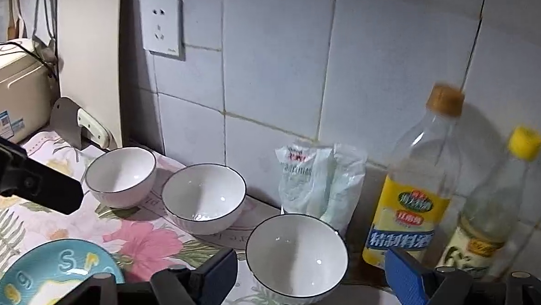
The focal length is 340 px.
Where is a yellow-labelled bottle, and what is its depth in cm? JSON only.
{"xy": [423, 172], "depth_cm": 33.5}
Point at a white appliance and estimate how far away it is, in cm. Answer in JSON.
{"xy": [19, 105], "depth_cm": 54.6}
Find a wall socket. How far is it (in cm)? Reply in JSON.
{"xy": [159, 12], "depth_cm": 43.3}
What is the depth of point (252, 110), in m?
0.462
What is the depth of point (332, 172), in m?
0.422
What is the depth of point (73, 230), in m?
0.433
